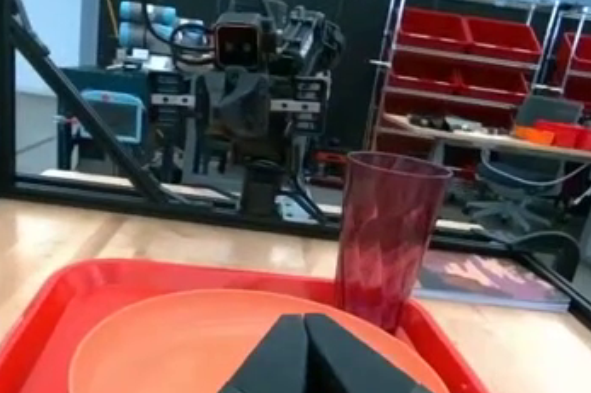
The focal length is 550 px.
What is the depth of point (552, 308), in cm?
60.0
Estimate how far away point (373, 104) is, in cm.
379.8
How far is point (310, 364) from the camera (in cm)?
8.3
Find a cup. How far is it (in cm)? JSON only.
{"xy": [390, 242], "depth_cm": 44.7}
